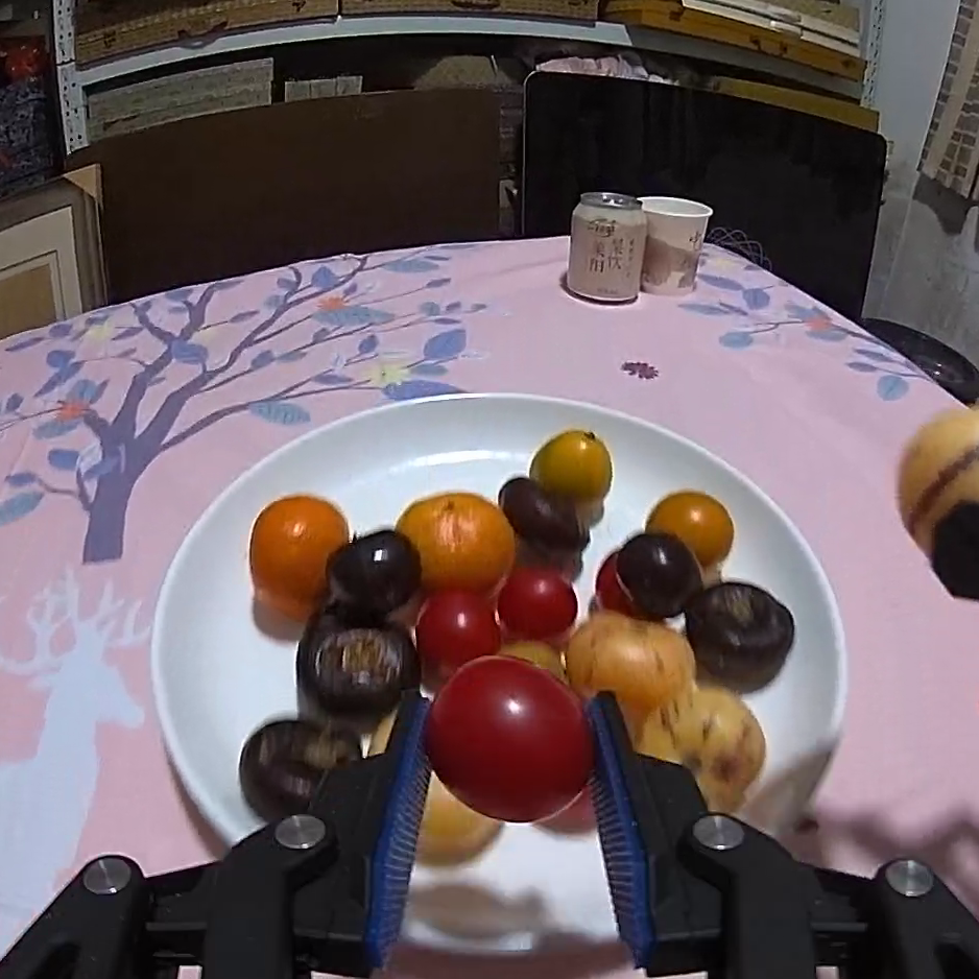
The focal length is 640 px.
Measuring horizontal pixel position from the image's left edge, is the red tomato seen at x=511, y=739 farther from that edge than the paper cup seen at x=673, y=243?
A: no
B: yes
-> A
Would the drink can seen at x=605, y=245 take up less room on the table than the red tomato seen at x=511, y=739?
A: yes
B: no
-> B
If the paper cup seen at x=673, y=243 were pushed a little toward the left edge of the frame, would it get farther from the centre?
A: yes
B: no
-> B
